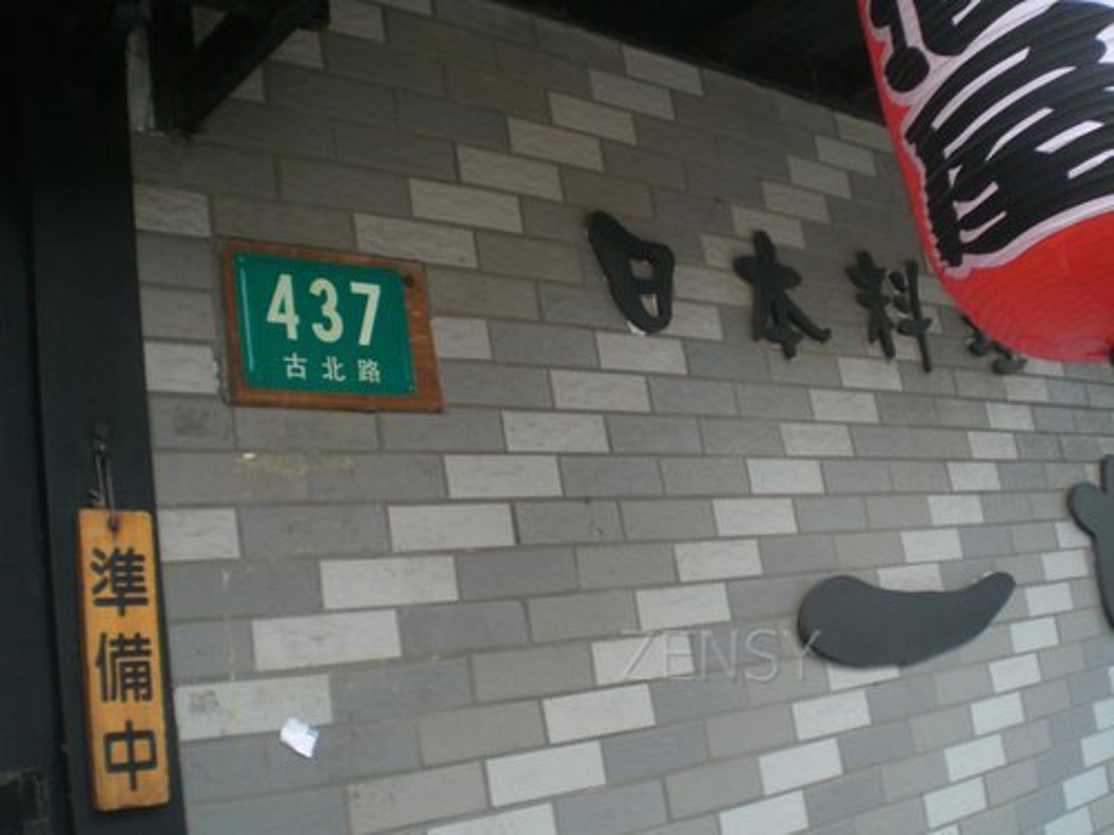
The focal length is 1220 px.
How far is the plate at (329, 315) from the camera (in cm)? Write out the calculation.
Endpoints: (223, 324), (431, 324)
True size ~ 25.9 cm
Apparent size = 431 - 223 = 208 px
Distance = focal length * true size / apparent size = 1220 * 25.9 / 208 = 151.9 cm
